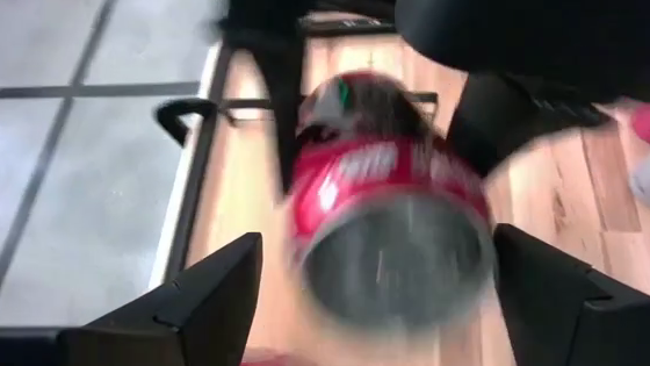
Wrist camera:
The camera depth at pixel [131, 8] is 79.1in.
The camera depth at the can at [396, 223] is 3.9in.
The camera depth at pixel [548, 345] is 2.9in.
The camera depth at pixel [323, 224] is 3.9in.
The camera depth at pixel [346, 122] is 4.8in.
The camera depth at pixel [272, 295] is 17.6in.
Of pixel [612, 206] and pixel [179, 44], the one farther from the camera is pixel [179, 44].
